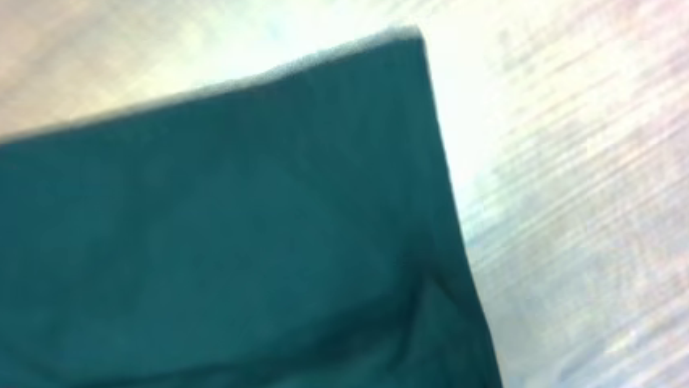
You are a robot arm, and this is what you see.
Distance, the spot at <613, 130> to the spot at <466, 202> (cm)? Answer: Looks like 9.4cm.
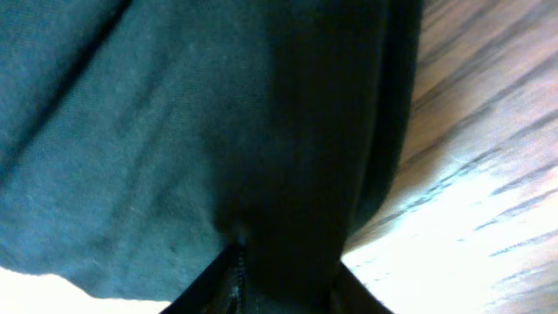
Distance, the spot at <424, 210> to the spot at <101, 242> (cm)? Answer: Looks like 10.4cm.
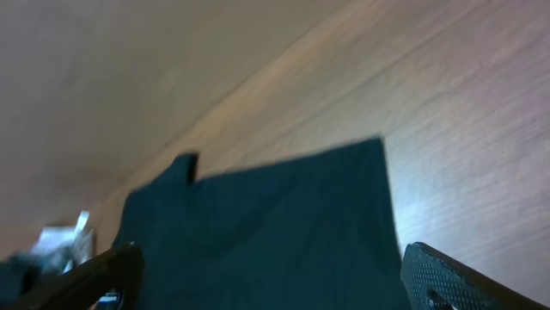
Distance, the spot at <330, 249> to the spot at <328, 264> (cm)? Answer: Looks like 2.1cm.
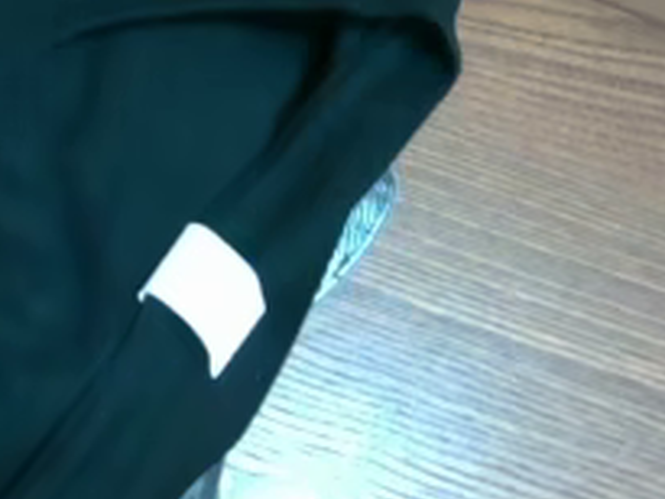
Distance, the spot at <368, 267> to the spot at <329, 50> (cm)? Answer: Looks like 17.6cm.
